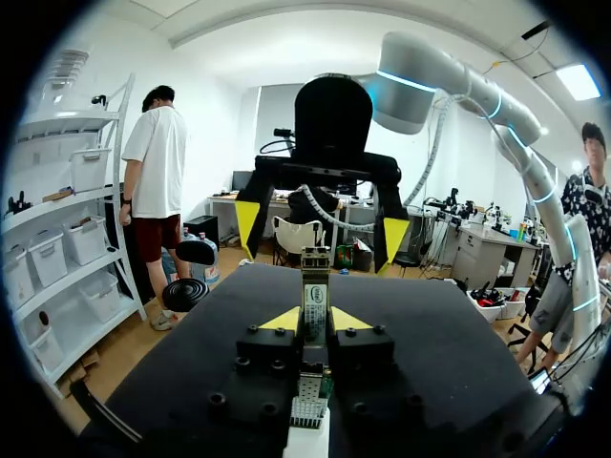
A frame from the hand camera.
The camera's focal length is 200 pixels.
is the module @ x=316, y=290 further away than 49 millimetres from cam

yes

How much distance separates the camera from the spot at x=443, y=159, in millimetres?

~2439 millimetres

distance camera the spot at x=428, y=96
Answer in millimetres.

~211 millimetres

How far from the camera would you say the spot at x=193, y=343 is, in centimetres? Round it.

~26 centimetres

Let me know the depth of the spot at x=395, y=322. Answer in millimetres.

~370 millimetres

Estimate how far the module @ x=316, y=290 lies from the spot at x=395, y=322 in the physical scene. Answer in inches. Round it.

~14 inches

